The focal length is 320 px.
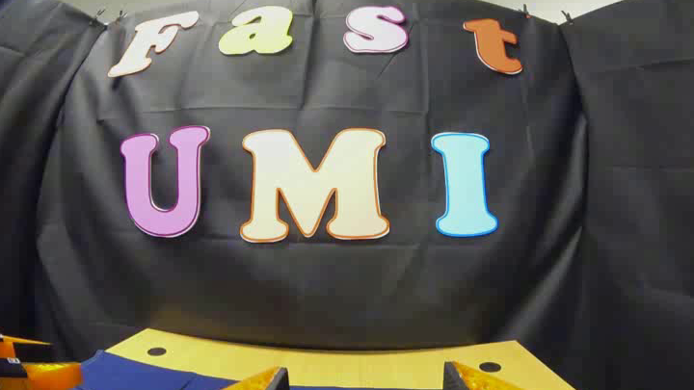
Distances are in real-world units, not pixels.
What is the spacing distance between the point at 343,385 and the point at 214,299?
1.266ft

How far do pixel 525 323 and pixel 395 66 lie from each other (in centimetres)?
89.4

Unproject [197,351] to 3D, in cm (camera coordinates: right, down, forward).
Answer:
(-38.6, 42.2, 61.1)

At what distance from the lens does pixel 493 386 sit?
0.098 meters

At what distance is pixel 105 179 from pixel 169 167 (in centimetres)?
22.5

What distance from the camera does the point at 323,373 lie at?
55.6cm

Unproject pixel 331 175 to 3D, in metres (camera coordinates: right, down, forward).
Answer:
(-0.037, -0.051, 0.710)

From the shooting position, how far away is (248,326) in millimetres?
669

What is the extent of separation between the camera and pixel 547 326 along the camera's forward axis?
0.676 meters

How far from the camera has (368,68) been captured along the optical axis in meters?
0.802

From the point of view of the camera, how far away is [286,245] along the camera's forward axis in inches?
26.94

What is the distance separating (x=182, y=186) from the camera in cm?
67.8

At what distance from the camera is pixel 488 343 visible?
660mm

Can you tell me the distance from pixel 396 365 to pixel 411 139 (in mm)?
611
